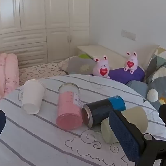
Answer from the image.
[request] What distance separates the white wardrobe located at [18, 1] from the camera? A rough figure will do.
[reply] 138 cm
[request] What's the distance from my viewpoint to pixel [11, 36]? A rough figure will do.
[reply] 159 cm
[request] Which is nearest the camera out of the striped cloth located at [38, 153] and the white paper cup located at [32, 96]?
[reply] the striped cloth
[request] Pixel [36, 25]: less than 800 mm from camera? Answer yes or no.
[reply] no
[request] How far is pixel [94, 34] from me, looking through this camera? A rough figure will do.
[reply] 204 cm
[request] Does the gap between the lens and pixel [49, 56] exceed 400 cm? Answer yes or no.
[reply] no
